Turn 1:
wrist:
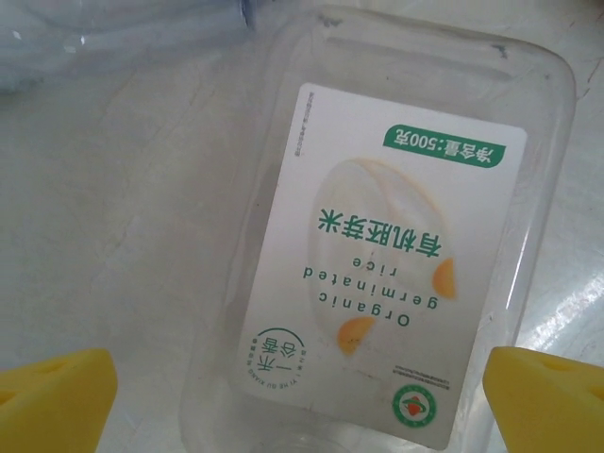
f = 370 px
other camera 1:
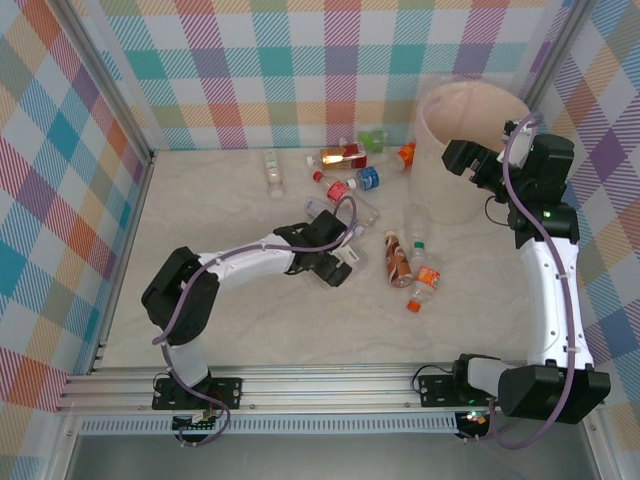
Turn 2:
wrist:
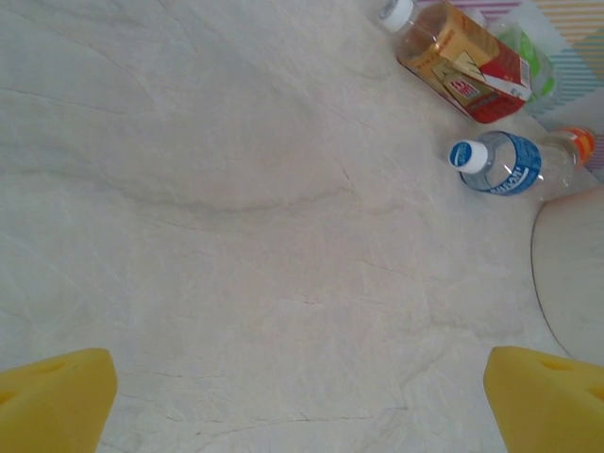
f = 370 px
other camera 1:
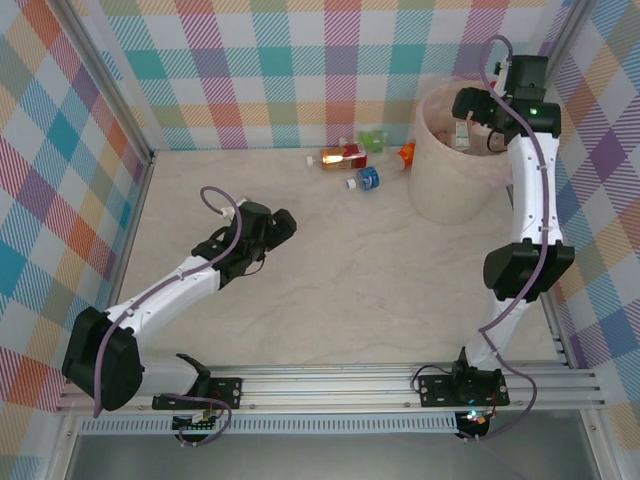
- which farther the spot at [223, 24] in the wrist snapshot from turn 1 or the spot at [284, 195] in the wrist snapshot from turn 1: the spot at [223, 24] in the wrist snapshot from turn 1
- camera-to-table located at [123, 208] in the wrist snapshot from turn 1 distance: 0.16m
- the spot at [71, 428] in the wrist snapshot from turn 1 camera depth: 0.08m
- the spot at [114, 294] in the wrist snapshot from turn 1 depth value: 0.16m
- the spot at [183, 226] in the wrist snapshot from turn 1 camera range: 0.16m
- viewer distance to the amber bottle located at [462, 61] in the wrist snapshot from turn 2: 0.35m
